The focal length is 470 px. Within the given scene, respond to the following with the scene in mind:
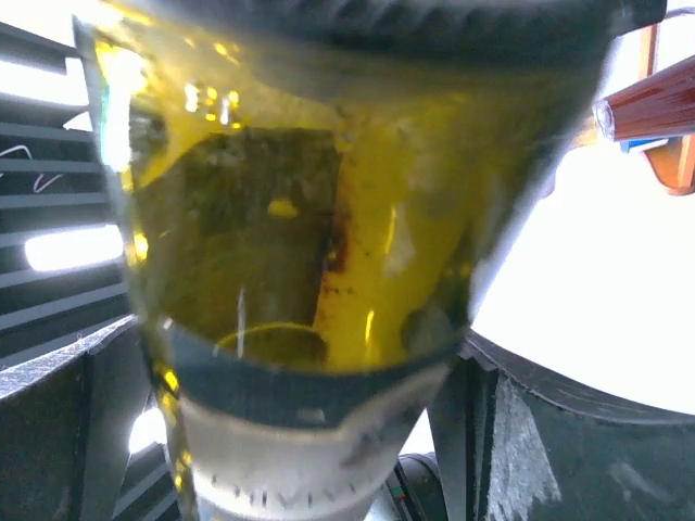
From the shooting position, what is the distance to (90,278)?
2153 mm

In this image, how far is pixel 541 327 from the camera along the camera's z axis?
2.385 ft

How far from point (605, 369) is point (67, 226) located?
216.6 centimetres

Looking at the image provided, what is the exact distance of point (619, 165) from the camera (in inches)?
26.15

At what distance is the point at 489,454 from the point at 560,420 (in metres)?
0.030

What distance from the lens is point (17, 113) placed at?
188.8cm

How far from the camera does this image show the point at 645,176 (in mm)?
657

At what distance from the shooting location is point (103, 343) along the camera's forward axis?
105mm

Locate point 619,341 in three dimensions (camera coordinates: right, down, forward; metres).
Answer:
(0.388, 0.116, 0.698)

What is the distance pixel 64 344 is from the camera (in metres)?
1.992

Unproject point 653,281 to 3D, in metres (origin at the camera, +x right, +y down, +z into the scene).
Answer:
(0.419, 0.029, 0.673)

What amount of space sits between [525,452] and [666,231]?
0.705 meters

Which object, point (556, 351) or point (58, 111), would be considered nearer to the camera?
point (556, 351)

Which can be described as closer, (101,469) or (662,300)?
(101,469)

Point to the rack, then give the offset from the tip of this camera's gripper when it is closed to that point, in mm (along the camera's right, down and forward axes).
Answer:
(687, 163), offset (359, -116, 346)

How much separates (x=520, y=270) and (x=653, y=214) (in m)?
0.183

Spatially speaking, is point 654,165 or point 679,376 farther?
point 679,376

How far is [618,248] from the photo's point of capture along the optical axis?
680mm
